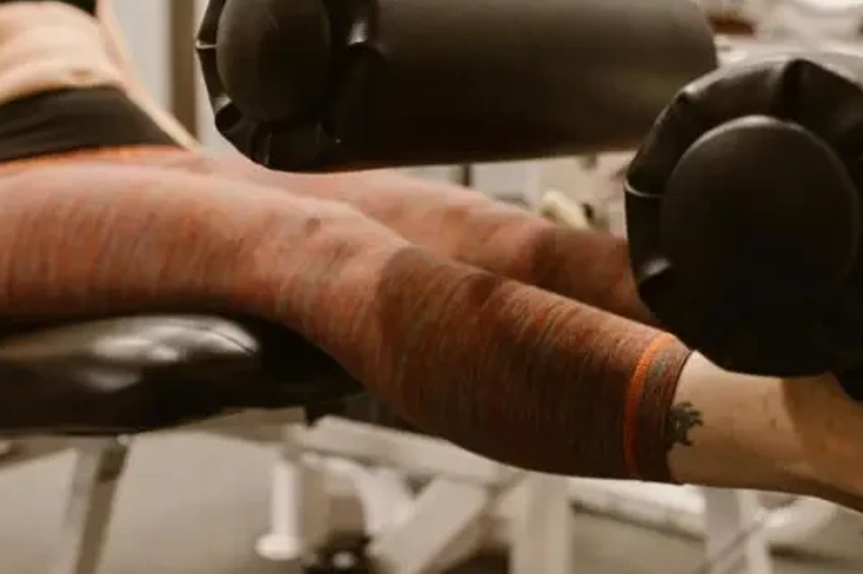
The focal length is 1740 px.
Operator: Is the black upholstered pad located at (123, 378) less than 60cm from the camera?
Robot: no
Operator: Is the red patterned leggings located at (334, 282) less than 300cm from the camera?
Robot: yes
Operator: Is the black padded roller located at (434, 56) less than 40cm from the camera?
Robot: no
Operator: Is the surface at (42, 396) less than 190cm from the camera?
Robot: yes
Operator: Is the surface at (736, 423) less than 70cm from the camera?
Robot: no
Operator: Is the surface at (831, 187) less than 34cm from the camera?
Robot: no
